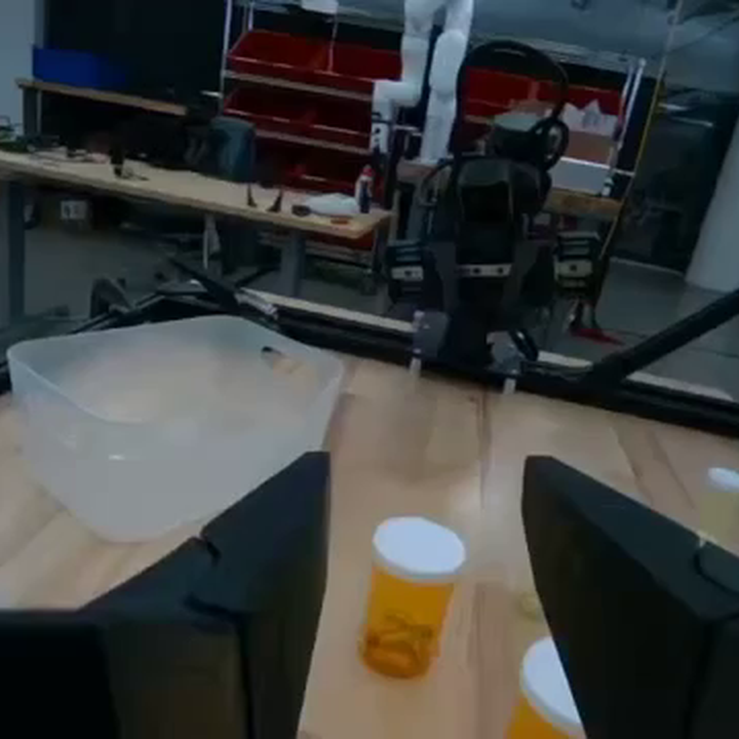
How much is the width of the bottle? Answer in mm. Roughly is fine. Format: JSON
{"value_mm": 40}

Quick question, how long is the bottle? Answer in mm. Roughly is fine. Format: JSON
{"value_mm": 80}

